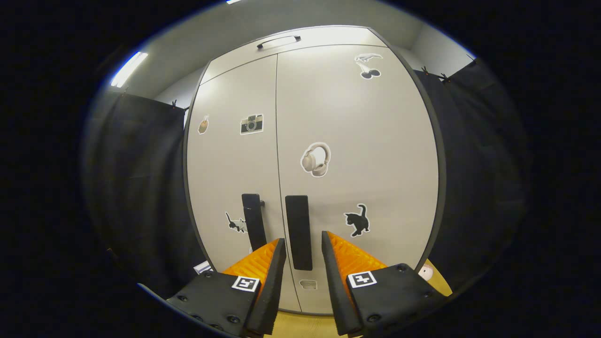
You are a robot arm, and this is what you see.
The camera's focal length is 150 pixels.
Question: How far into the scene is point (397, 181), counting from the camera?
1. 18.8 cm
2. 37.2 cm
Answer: 1

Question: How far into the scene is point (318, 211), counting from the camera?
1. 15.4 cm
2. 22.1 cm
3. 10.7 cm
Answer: 2

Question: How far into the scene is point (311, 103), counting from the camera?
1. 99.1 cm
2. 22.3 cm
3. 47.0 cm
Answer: 2

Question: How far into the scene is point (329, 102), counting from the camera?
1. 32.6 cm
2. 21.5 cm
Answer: 2

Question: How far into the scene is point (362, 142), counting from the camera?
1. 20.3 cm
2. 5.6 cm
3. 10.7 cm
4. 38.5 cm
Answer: 1

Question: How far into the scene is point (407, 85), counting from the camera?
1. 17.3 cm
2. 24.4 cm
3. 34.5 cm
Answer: 1

